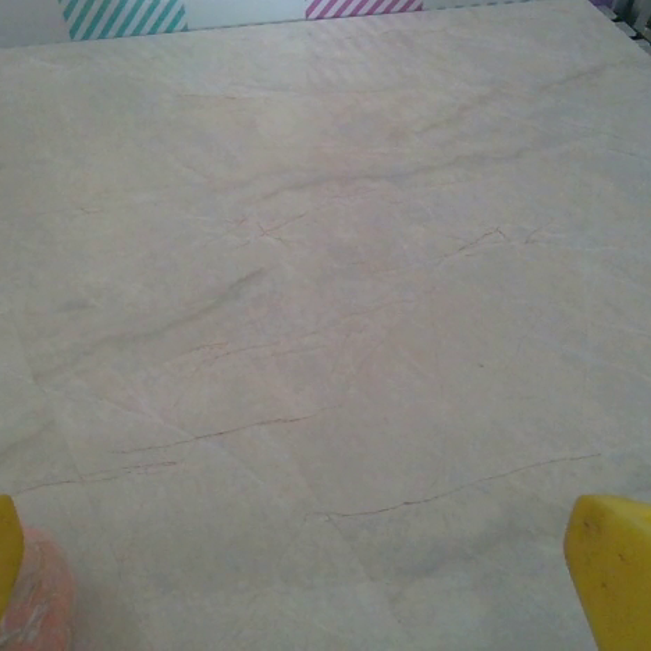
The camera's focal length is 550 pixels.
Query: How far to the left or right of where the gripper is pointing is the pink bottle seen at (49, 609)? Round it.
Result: 5 cm left
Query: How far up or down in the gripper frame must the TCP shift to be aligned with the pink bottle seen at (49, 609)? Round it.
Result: 4 cm down
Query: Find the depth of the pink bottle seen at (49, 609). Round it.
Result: 12 cm
